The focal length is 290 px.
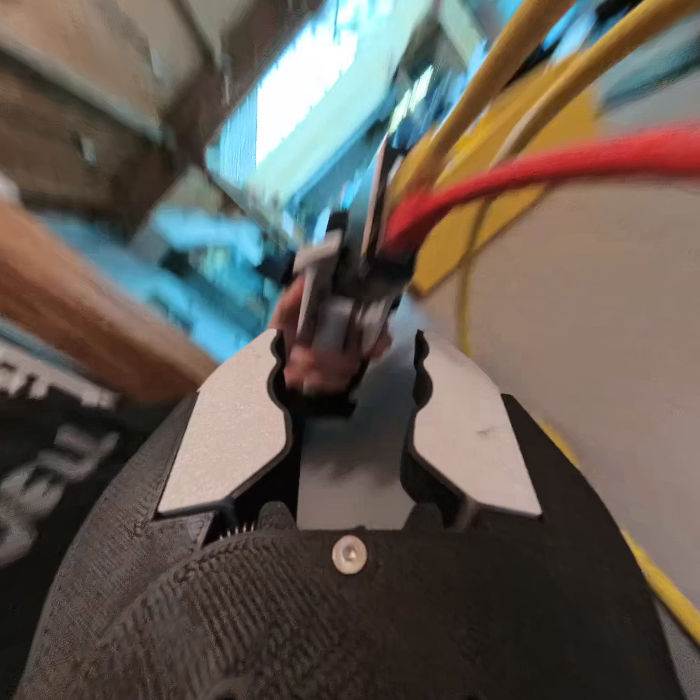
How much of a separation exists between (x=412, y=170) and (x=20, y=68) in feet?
13.992

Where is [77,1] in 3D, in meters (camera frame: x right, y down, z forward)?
(-2.222, -2.847, 2.398)

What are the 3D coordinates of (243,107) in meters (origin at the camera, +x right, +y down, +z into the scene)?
(-1.602, -3.644, 4.411)

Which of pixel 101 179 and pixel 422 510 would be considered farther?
pixel 101 179

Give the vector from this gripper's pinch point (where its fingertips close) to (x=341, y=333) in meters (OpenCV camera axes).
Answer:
(-0.007, -0.004, 0.076)

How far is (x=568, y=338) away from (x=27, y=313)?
101.0cm

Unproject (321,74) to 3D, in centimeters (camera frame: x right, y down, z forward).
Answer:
(-44.7, -435.3, 464.1)

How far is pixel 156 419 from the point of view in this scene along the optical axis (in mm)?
367

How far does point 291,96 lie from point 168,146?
81.20 inches

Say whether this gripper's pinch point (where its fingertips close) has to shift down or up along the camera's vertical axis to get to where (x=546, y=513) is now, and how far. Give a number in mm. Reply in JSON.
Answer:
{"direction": "down", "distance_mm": 41}

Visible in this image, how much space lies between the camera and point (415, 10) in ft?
14.879

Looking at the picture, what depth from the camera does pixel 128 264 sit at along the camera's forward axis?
4497mm

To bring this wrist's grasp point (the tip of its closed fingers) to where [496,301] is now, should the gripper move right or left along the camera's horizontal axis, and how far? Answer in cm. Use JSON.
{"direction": "right", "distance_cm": 13.5}

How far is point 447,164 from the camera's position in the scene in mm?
88

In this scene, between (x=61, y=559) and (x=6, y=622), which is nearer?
(x=6, y=622)

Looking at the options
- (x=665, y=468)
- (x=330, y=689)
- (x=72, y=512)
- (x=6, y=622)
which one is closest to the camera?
(x=330, y=689)

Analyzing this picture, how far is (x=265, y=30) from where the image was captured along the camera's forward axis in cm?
403.5

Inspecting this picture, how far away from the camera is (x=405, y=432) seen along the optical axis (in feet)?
0.770

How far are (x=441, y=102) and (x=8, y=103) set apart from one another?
4.825 metres

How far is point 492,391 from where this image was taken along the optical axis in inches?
3.57

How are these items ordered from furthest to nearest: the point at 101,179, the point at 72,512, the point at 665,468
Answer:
the point at 101,179 > the point at 72,512 > the point at 665,468

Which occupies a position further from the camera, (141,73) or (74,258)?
(141,73)

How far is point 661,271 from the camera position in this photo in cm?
17.6

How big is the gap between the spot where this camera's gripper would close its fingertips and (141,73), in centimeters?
504.5

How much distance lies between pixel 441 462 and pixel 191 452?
0.198 feet

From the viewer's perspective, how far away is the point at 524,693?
3.7cm

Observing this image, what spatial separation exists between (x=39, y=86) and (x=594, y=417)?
450.9cm
